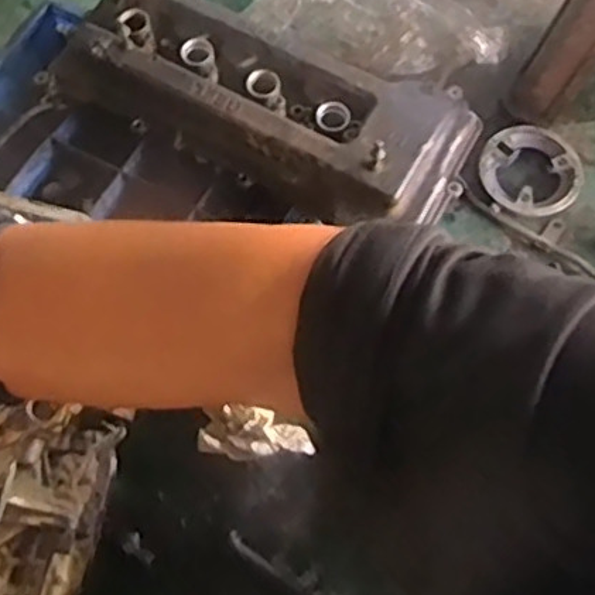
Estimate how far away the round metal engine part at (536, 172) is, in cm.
99.9
